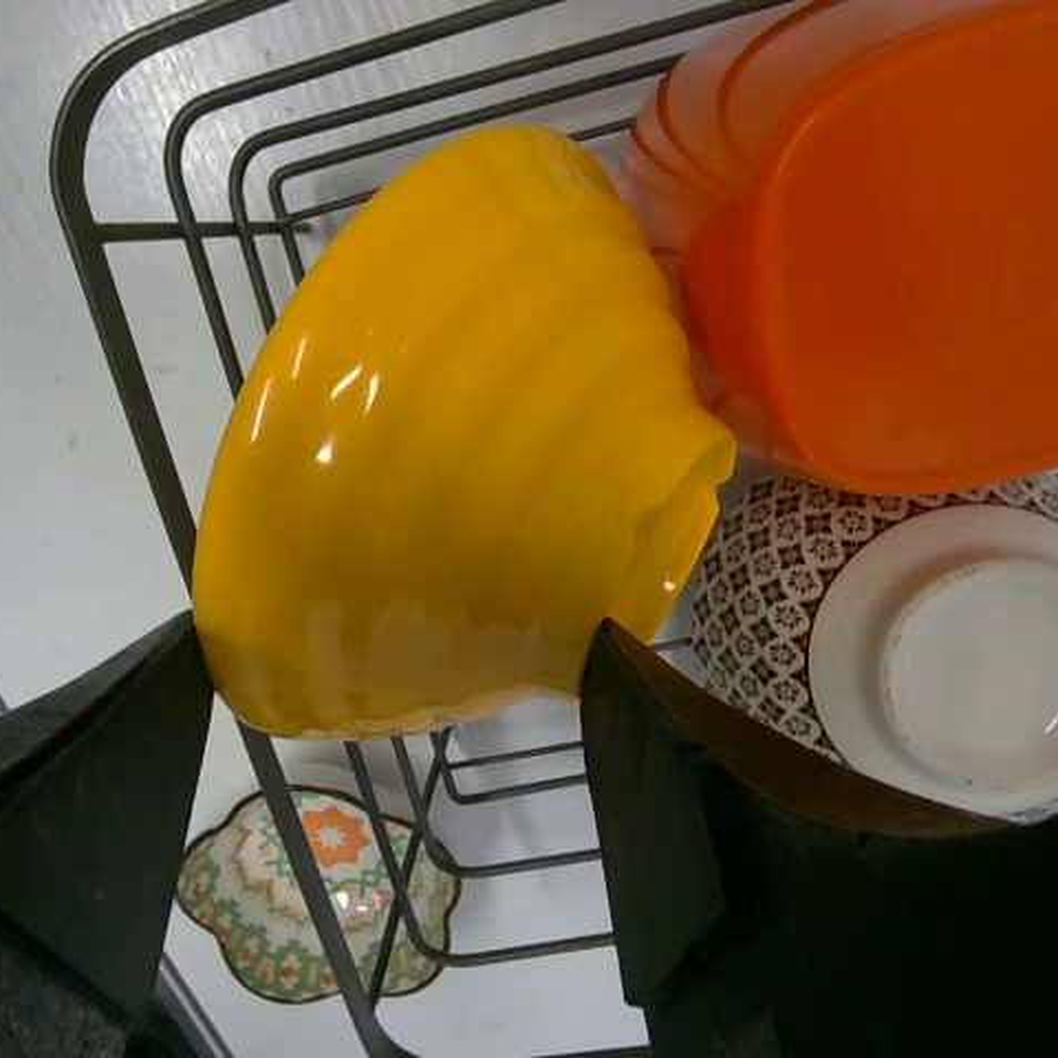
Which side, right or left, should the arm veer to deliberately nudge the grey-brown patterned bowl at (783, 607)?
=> Right.
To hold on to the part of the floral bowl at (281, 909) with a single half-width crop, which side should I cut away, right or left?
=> Right.
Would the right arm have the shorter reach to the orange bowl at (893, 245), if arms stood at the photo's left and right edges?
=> Yes.
